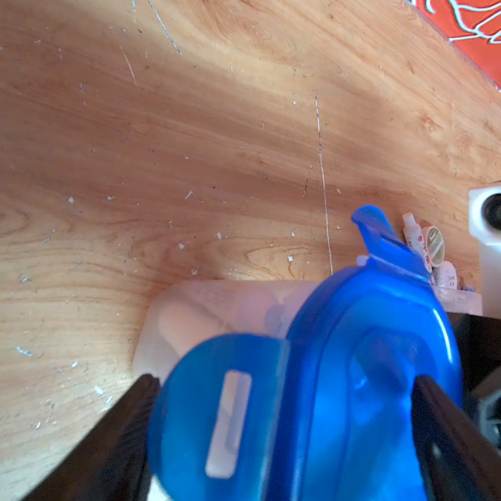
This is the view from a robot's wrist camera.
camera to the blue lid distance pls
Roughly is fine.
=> 0.08 meters
